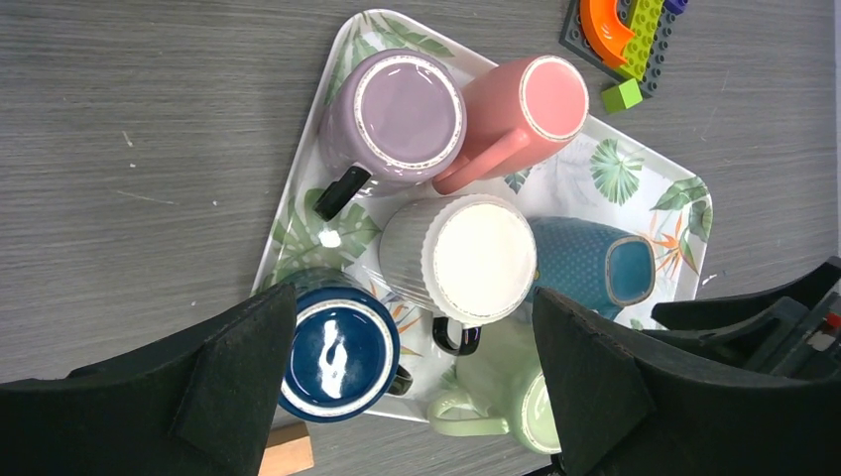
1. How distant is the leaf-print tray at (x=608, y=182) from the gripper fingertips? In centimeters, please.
Right now, the leaf-print tray at (x=608, y=182) is 35.6 cm from the gripper tips.
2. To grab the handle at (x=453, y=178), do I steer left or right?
To line up with the handle at (x=453, y=178), the gripper must shift right.
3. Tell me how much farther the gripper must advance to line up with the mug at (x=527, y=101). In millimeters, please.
Along the tool axis, the mug at (x=527, y=101) sits beyond the tool tip by 162 mm.
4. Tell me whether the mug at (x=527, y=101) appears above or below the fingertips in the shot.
The mug at (x=527, y=101) appears above the fingertips in the shot.
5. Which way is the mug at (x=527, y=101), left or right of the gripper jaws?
The lateral correction needed for the mug at (x=527, y=101) is to the right.
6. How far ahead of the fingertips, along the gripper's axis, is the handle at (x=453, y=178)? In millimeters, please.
The along-axis distance from the fingertips to the handle at (x=453, y=178) works out to 151 mm.
